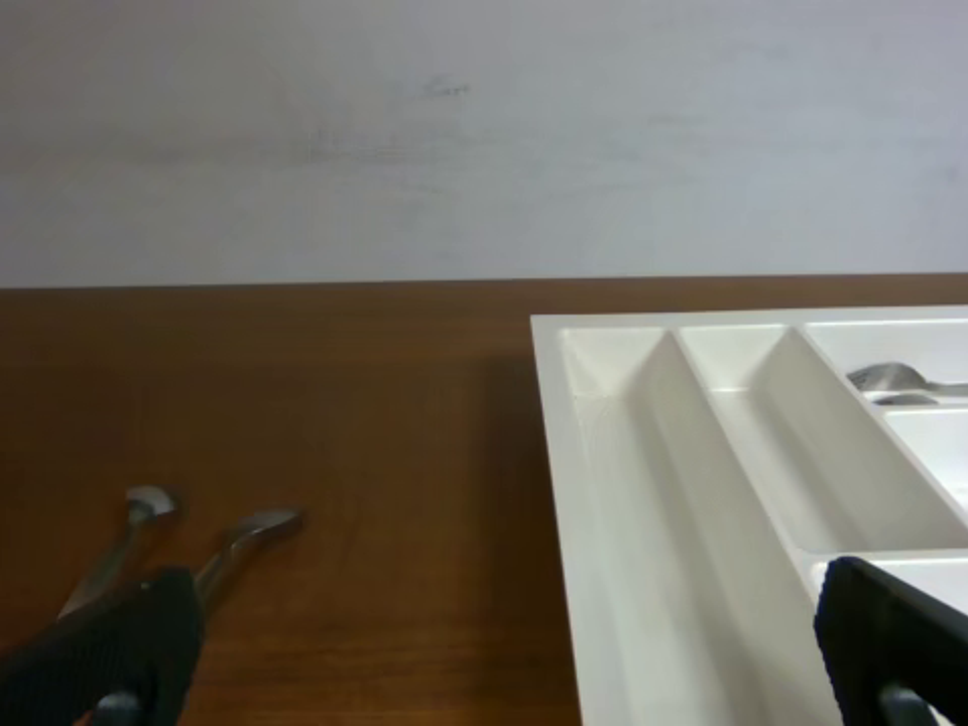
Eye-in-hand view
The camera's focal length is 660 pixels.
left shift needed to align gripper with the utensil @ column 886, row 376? No
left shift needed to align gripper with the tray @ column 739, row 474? No
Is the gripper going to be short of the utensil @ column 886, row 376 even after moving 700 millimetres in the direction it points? No
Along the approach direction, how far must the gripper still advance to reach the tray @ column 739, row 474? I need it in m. 0.18 metres
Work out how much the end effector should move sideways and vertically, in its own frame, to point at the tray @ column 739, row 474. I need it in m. 0.11 metres to the right, 0.11 metres down
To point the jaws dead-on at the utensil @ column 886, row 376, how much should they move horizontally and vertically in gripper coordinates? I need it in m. 0.25 metres to the right, 0.13 metres down
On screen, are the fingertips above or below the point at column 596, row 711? Above
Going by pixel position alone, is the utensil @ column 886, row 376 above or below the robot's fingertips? Above
